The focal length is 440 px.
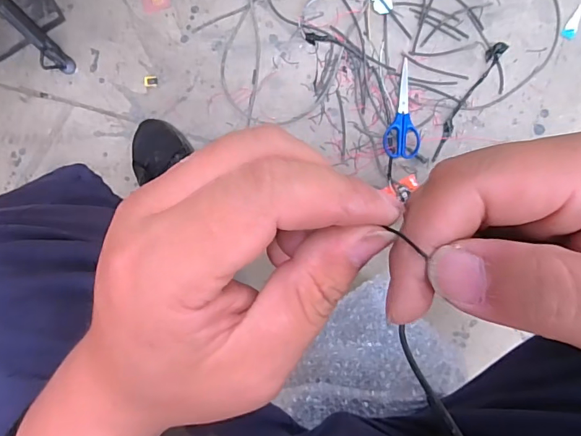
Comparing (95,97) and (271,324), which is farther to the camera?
(95,97)

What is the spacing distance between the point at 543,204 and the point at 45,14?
837mm

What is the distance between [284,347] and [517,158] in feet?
0.28

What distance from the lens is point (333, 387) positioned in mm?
525

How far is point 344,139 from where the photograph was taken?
2.427 ft

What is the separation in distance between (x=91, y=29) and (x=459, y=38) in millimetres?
637

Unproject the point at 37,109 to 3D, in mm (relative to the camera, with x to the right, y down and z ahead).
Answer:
(-447, -194, 755)

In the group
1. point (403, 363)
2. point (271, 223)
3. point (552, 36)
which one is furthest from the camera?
point (552, 36)

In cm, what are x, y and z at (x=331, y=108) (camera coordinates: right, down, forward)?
(7.0, -19.0, 73.5)

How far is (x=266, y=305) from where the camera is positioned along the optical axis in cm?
13.4

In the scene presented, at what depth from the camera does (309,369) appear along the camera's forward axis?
55.1 cm

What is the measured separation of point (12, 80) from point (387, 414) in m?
0.79

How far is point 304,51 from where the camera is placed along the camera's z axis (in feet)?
2.37

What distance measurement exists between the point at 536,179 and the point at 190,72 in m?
0.71

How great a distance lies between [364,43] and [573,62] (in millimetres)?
344

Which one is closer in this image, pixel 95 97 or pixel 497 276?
pixel 497 276

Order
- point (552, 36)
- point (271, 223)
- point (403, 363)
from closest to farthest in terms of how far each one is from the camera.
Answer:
point (271, 223), point (403, 363), point (552, 36)

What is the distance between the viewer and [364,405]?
50.5 centimetres

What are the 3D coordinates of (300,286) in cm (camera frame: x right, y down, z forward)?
(0.3, 2.0, 13.2)

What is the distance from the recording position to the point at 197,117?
29.29 inches

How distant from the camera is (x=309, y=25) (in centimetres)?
71.7

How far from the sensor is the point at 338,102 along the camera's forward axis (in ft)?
2.41

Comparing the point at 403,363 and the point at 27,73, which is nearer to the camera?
the point at 403,363
